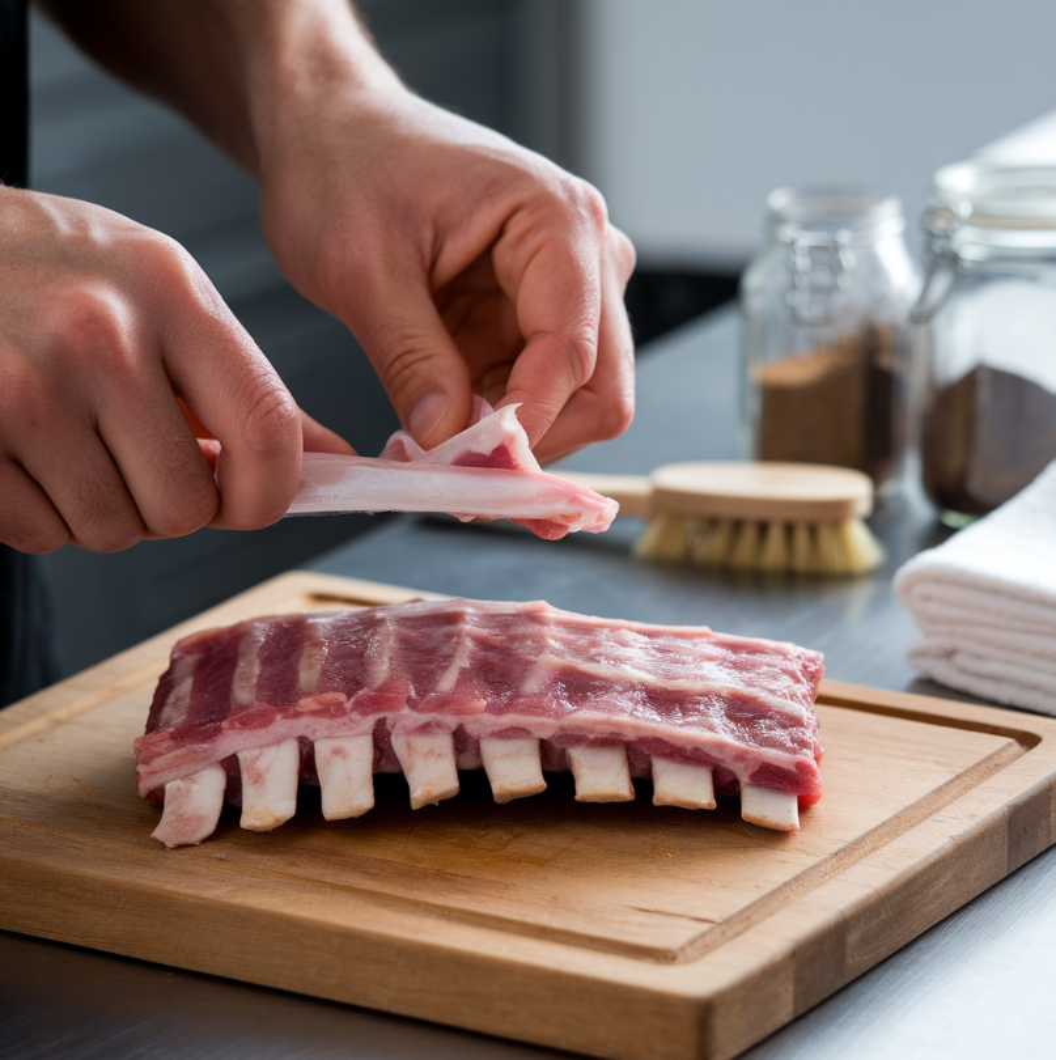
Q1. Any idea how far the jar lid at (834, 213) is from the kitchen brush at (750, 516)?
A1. 7.6 inches

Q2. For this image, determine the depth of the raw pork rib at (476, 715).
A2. 32.4 inches

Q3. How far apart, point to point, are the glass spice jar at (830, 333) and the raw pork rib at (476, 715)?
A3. 15.7 inches

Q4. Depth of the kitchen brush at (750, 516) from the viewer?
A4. 42.9 inches

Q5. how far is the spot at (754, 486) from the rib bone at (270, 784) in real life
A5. 14.4 inches

